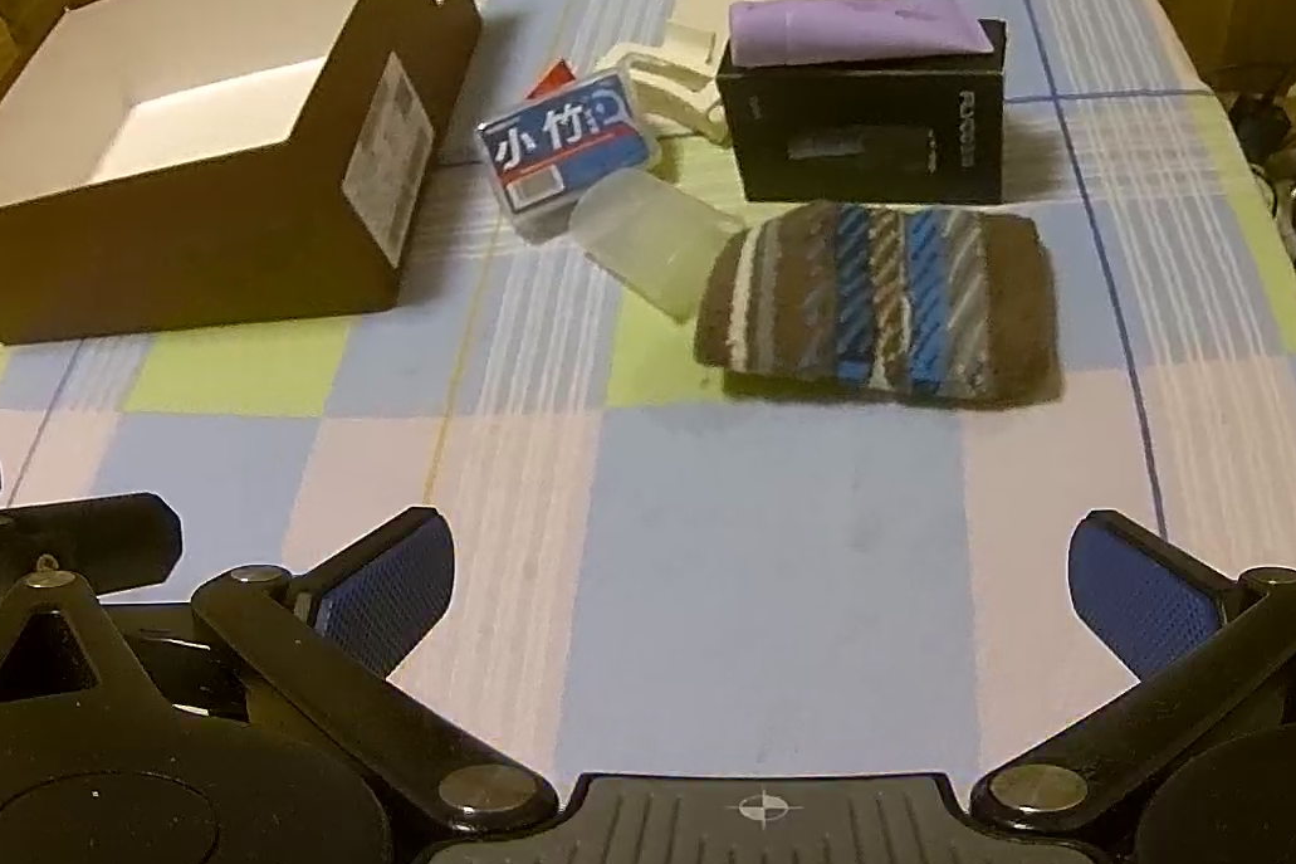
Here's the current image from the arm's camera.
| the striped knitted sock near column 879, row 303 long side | 0.15 m |
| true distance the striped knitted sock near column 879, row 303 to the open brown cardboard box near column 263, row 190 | 0.28 m |
